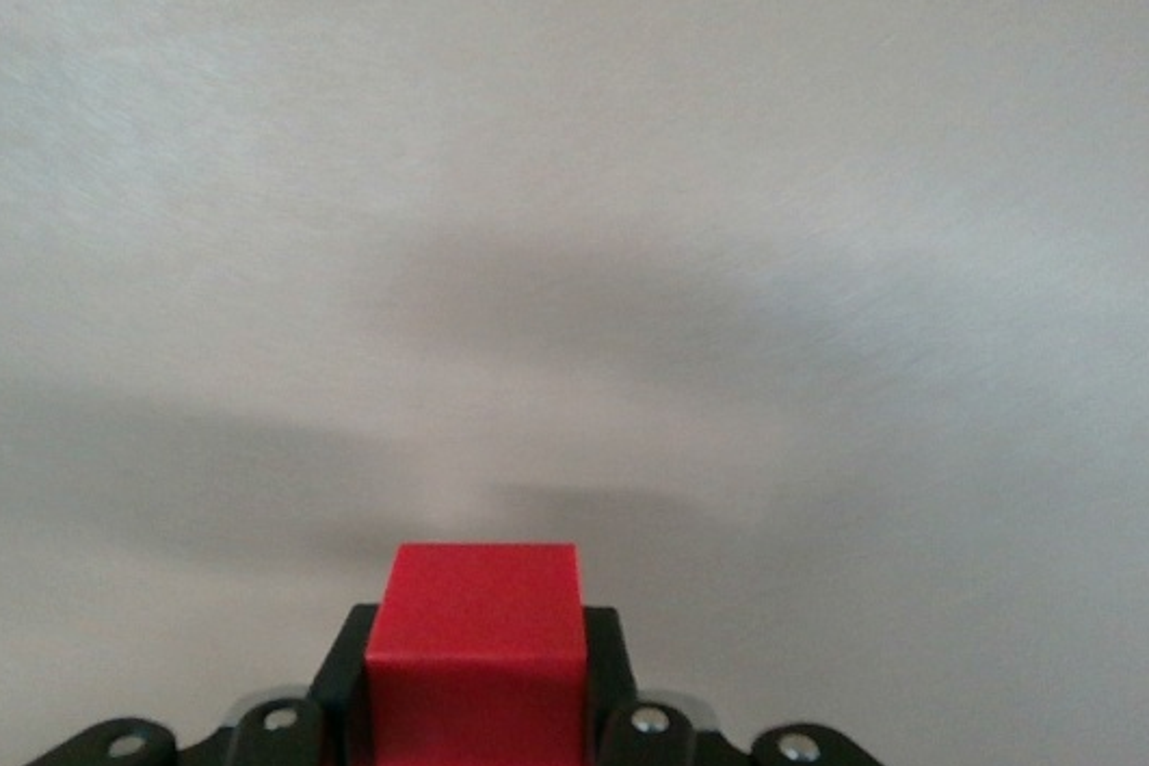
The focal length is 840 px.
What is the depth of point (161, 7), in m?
0.178
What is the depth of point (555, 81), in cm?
18.3
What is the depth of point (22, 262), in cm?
18.8
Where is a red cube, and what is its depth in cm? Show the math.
Position in the image: (479, 645)
Endpoints: (371, 683), (585, 683)
Span in the image = 585 − 371 = 214 px
Real span ≈ 3.4 cm
Distance from the camera = focal length × real span ÷ span in the image = 840 × 3.4 ÷ 214 = 13.3 cm
